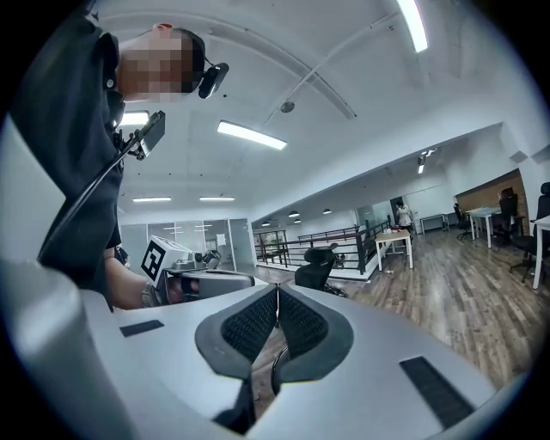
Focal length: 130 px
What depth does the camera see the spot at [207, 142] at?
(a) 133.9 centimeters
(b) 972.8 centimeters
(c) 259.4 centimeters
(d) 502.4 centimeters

(c) 259.4 centimeters

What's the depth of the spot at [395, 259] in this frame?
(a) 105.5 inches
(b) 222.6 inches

(a) 105.5 inches

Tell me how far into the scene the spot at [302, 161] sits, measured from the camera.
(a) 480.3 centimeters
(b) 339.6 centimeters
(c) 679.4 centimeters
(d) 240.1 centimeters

(b) 339.6 centimeters

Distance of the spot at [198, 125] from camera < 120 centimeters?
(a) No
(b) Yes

(a) No

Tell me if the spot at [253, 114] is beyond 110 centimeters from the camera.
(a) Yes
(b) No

(a) Yes

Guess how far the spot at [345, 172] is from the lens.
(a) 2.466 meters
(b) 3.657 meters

(a) 2.466 meters

